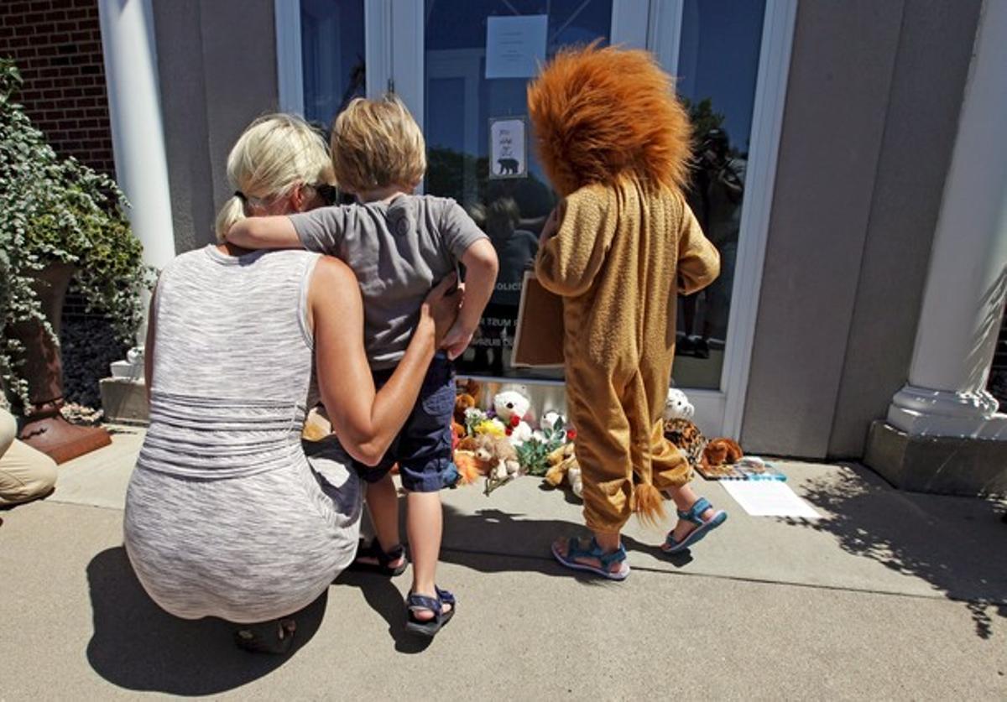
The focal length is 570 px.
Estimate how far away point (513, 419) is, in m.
3.342
